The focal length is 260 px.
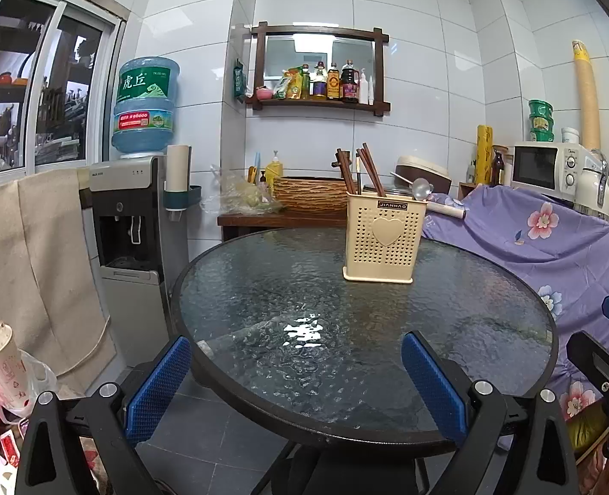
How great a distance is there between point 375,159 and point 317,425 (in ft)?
4.620

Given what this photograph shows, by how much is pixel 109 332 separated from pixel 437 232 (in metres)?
1.481

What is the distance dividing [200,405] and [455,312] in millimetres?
1020

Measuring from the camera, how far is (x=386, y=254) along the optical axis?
45.8 centimetres

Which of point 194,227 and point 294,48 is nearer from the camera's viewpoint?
point 194,227

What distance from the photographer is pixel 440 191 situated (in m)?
1.183

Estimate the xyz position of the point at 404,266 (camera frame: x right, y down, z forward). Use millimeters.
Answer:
(185, 35, 459)

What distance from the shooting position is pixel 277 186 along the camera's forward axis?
3.586ft

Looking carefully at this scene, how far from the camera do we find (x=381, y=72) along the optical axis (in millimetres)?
1187

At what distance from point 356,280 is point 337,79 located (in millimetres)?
1172

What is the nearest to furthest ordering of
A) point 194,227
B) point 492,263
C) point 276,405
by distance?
point 276,405, point 492,263, point 194,227

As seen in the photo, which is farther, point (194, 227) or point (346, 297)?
point (194, 227)

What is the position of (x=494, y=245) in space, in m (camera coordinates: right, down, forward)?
(0.725, -0.016, 0.809)

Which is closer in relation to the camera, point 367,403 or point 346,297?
point 367,403

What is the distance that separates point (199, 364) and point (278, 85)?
4.463 feet

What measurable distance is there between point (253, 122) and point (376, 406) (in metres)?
1.440

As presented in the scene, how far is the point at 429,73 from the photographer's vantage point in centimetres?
119.5

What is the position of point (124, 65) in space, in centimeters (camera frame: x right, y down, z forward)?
(-68.1, -71.4, 64.3)

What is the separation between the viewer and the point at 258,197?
41.85 inches

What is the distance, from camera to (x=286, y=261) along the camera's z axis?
0.563m

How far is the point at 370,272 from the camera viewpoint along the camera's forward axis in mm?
469

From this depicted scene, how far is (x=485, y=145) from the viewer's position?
1.131m

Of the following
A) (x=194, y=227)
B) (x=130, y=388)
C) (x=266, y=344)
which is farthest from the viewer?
(x=194, y=227)
